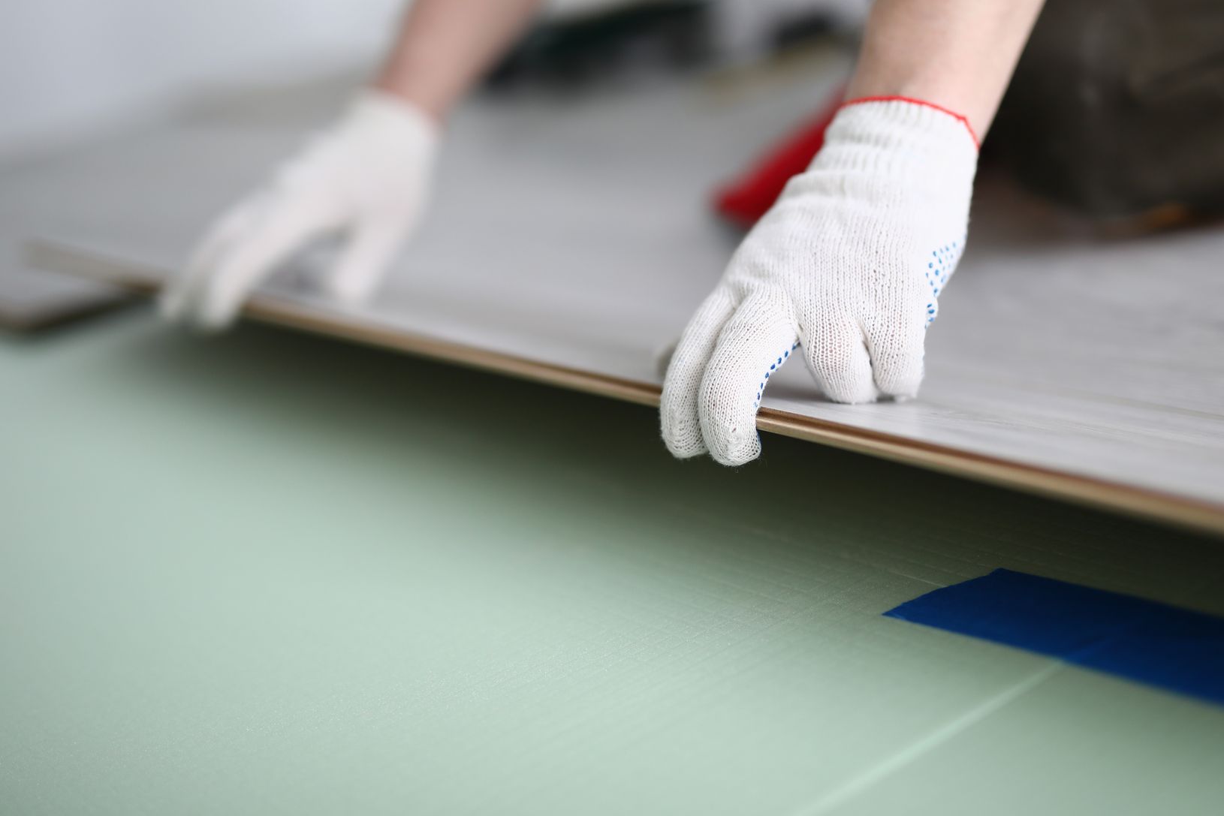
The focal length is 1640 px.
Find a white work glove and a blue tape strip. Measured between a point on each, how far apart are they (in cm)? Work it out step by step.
White work glove: pixel (830, 279), depth ≈ 62.5 cm
Blue tape strip: pixel (1120, 635), depth ≈ 59.9 cm
Gap in the image plane ≈ 16.7 cm
Depth gap = 62.5 - 59.9 = 2.6 cm
Total distance = √(gap in the image plane² + depth gap²) = √(16.7² + 2.6²) = 16.9 cm
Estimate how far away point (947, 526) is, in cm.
67.6
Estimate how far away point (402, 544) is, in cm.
71.1
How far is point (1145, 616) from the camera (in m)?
0.606
